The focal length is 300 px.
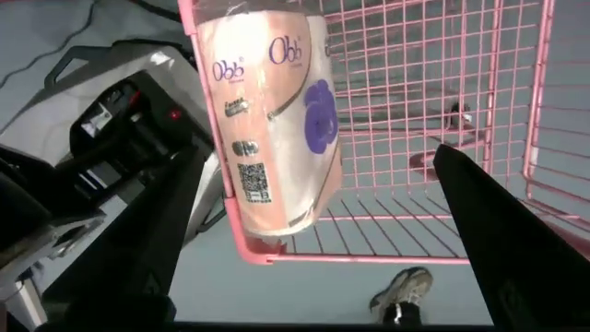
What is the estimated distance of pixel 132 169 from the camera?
2.600 ft

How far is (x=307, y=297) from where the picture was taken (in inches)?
42.36

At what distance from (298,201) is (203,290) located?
98.5 centimetres

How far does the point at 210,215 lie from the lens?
944 millimetres

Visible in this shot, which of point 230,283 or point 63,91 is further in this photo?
point 230,283

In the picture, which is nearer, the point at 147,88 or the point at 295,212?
the point at 295,212

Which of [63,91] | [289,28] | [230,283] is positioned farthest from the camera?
[230,283]

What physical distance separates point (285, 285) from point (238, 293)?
0.179 m

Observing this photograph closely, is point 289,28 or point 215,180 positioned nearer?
point 289,28

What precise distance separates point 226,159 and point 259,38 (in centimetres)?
11.5

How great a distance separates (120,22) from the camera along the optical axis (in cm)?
83.5

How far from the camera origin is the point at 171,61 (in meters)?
0.745

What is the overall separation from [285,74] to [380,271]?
92.3 centimetres

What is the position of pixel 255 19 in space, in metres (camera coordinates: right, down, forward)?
(-0.027, -0.108, 0.222)

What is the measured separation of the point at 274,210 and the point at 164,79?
0.637 metres

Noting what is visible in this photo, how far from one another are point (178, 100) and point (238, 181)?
594mm

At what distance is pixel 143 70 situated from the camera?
0.760 meters

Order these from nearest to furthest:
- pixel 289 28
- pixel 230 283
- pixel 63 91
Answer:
pixel 289 28, pixel 63 91, pixel 230 283

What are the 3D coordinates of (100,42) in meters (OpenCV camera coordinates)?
(-0.537, -0.348, 0.843)

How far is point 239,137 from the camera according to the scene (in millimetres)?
253

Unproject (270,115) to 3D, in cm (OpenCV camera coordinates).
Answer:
(-1.8, -4.2, 24.7)

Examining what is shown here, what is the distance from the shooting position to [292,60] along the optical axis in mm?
249

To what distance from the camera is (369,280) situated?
1.025 meters
